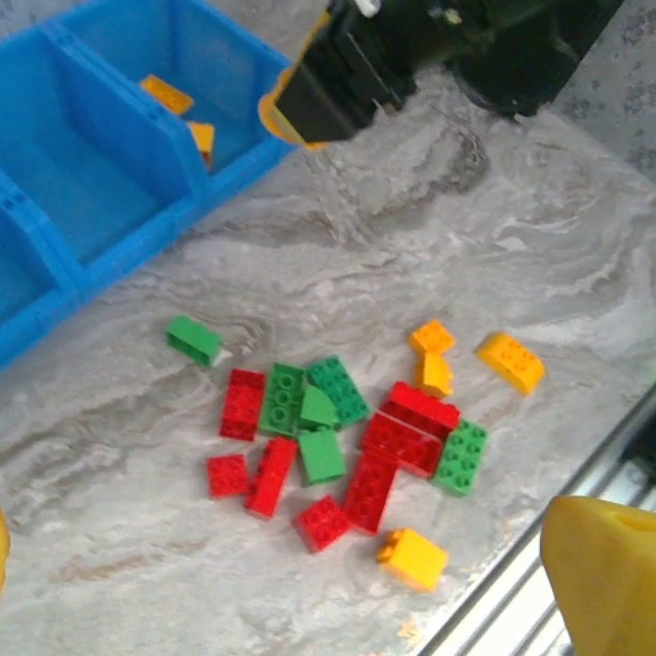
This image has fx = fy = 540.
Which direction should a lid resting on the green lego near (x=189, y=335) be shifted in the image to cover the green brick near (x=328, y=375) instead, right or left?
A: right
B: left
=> A
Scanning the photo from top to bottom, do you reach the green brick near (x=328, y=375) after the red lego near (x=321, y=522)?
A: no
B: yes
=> A
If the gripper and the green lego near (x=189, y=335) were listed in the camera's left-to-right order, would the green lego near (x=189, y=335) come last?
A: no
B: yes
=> A
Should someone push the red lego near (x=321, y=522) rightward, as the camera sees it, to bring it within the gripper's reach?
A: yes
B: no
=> B
